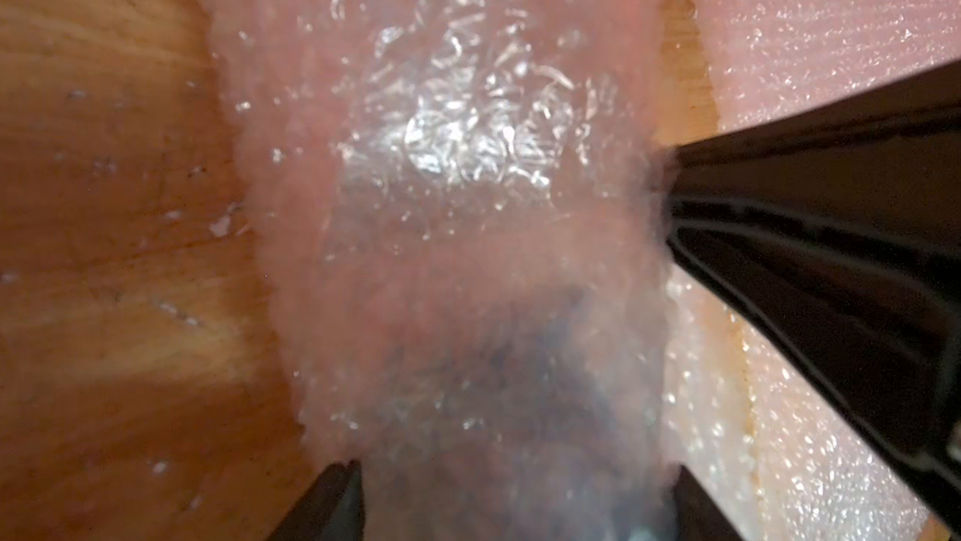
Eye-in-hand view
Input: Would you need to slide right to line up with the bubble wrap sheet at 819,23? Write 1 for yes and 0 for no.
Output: 1
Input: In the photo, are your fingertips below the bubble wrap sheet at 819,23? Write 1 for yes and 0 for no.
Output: 1
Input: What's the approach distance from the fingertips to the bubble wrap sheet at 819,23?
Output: 20.3 cm
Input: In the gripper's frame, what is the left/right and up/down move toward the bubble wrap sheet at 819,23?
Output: 16.0 cm to the right / 5.4 cm up
